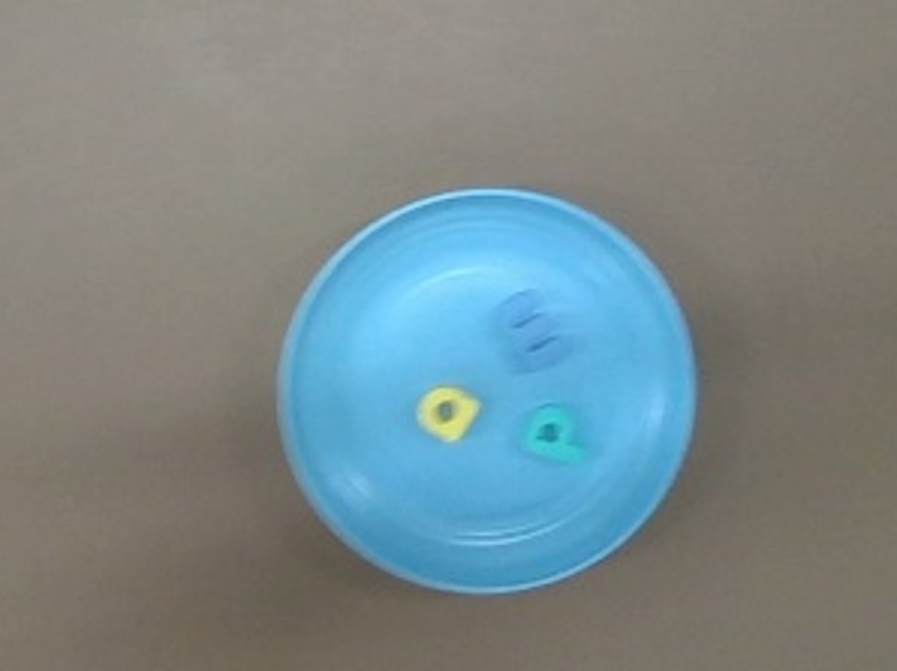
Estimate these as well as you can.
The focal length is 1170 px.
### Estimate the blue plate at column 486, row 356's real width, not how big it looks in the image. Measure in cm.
Roughly 19.7 centimetres

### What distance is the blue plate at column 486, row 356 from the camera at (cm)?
Roughly 57.7 centimetres

